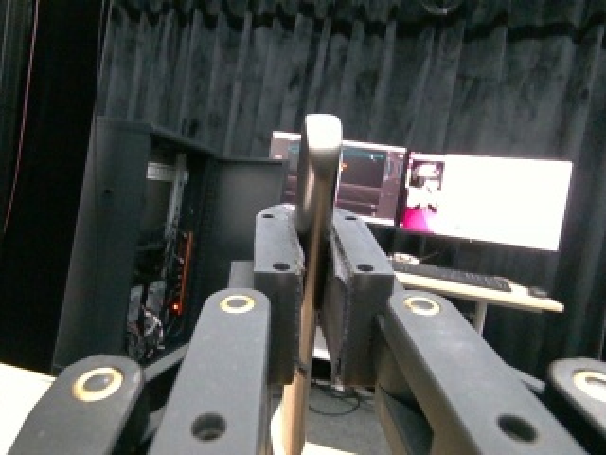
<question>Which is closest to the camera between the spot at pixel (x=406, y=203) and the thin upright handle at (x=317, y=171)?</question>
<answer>The thin upright handle at (x=317, y=171).</answer>
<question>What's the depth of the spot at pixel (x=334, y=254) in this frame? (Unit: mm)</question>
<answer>Around 92mm.</answer>
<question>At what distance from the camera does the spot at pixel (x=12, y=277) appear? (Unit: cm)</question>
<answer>Around 136.5cm.</answer>
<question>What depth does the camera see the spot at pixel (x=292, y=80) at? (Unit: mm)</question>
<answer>Around 2106mm.</answer>
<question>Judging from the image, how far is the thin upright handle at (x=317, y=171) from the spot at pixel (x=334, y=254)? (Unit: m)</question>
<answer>Around 0.019m.</answer>
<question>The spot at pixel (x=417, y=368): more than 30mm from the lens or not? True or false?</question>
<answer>True.</answer>
